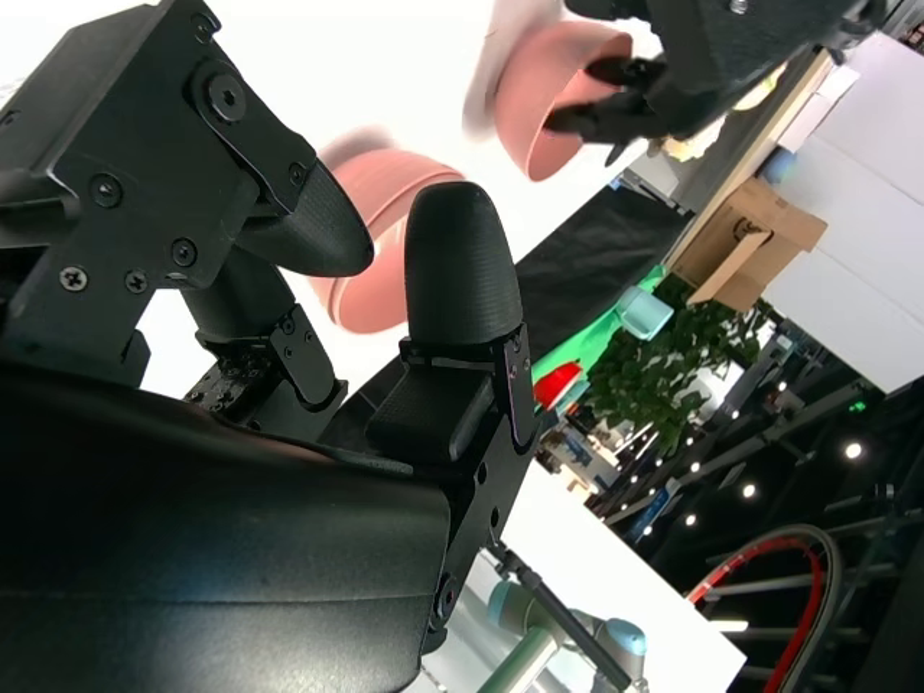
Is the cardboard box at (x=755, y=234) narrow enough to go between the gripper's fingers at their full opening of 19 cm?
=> No
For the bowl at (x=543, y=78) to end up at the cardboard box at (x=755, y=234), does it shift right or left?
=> Right
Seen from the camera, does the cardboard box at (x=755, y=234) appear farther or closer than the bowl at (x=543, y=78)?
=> Farther
